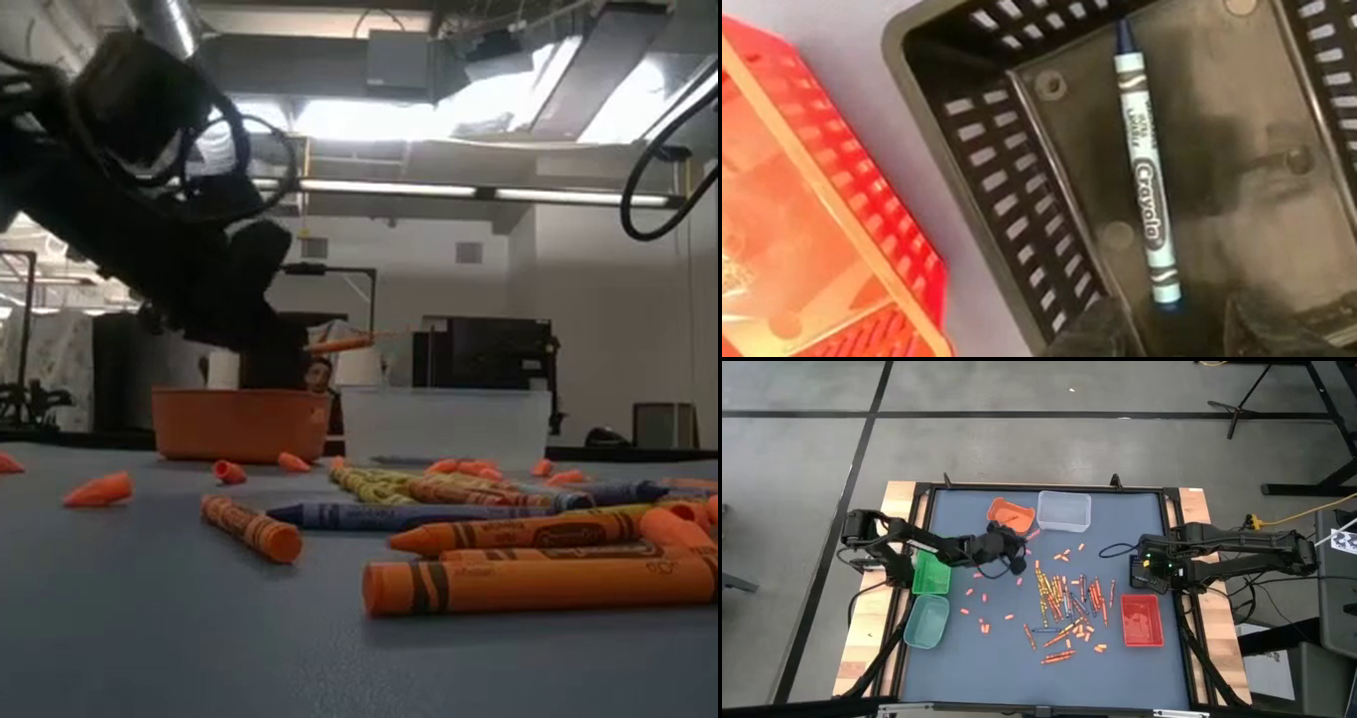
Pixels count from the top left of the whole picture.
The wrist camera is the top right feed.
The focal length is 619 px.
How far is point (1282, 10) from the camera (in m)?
0.180
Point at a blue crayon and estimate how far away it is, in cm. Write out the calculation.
Location: (1146, 191)
Endpoints: (1122, 23), (1169, 307)
Size in pixels = sqrt((1169 - 1122)^2 + (307 - 23)^2) = 288 px
Physical size: about 8.6 cm
Distance from the camera = focal length * physical size / size in pixels = 619 * 8.6 / 288 = 18.5 cm
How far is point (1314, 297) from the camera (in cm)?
20.4
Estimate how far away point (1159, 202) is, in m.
0.187
